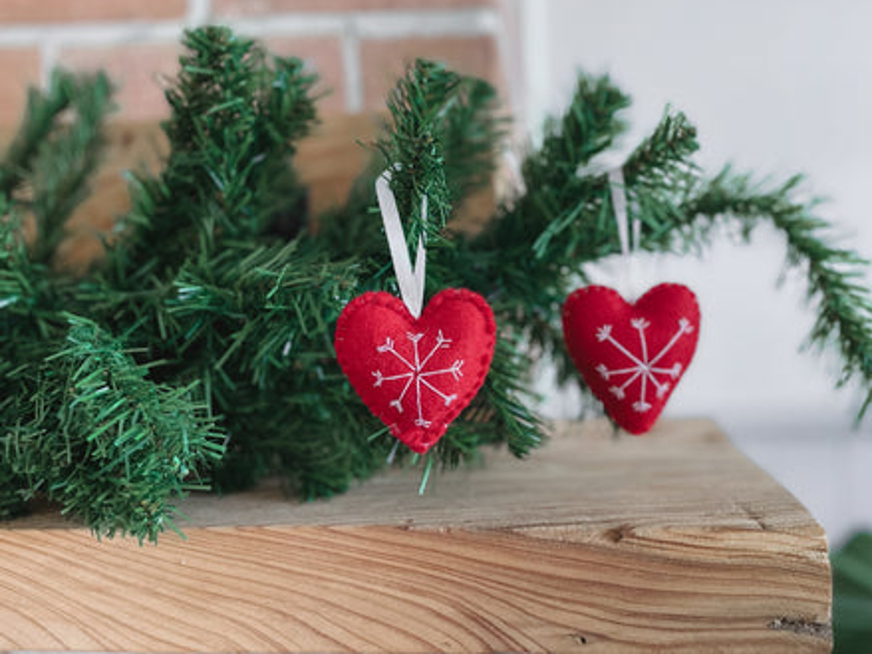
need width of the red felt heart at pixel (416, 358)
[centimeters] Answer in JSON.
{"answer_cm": 6.4}
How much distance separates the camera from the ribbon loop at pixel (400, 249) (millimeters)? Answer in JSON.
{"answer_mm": 488}
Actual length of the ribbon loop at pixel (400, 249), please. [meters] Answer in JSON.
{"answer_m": 0.065}
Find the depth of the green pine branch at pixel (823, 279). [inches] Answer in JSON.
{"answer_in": 21.4}
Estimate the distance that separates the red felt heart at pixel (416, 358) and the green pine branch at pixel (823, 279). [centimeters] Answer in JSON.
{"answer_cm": 20.1}
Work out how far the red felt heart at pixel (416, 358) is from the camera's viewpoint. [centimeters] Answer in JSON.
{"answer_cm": 48.0}
